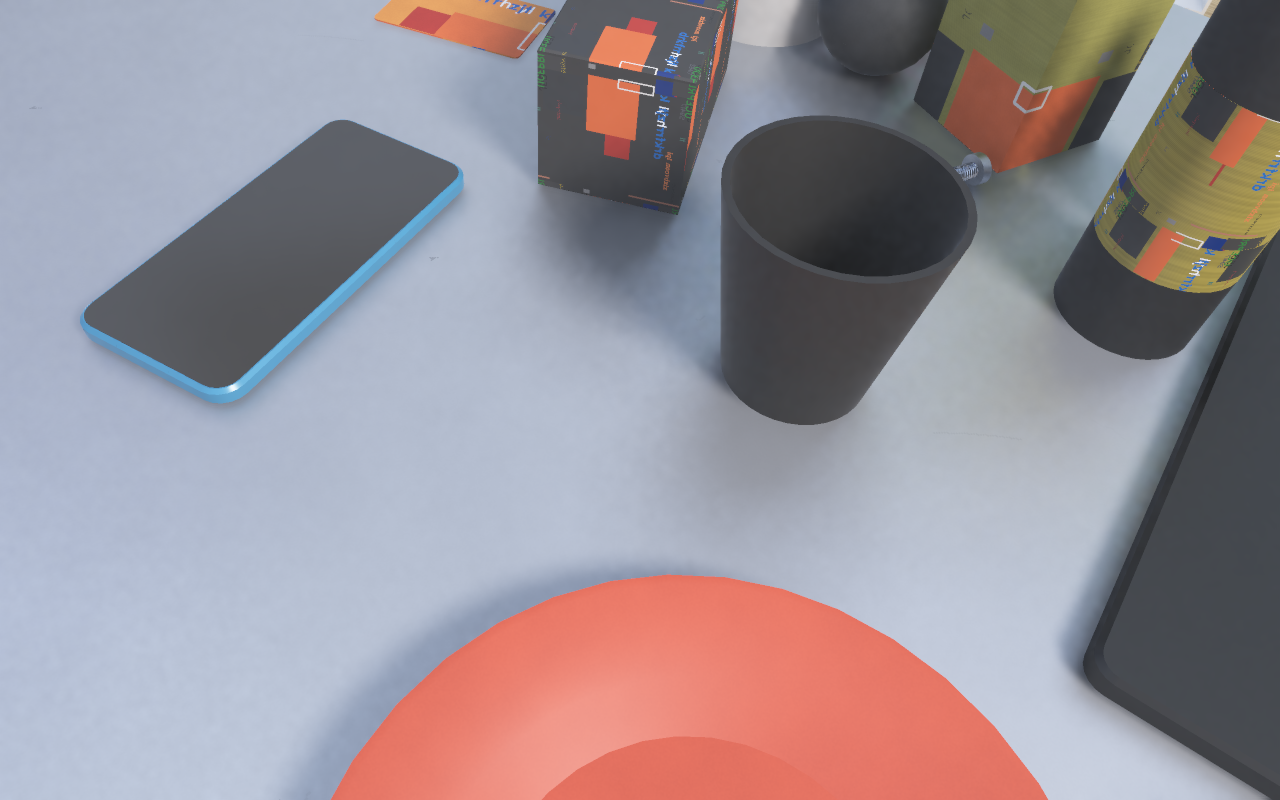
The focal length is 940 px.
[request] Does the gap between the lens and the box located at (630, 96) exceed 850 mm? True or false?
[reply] false
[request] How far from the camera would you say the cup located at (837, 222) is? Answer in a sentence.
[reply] The cup located at (837, 222) sits about 362 mm away.
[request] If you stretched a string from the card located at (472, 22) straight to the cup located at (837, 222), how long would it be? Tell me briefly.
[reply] Straight line: 267 mm.
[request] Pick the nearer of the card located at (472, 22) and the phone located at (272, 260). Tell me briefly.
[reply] The phone, by the look of it.
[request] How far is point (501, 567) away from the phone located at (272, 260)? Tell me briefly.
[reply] Around 167 mm.
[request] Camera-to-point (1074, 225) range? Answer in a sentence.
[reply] The camera is 450 mm from point (1074, 225).
